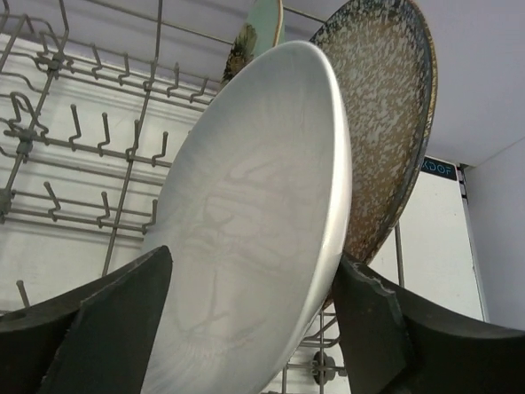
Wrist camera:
Compared with the left side of the image, does the right side show more or less of the speckled plate near [377, 44]? more
Sorting the image centre and the dish rack near [83, 130] by x ascending, which comes first, the centre or the object? the object
Pushing the dish rack near [83, 130] from its left side in the image, would it travel toward the edge or the middle of the photo? the middle
With the camera held level facing south, which way from centre lies the speckled plate near [377, 44], east or west? west
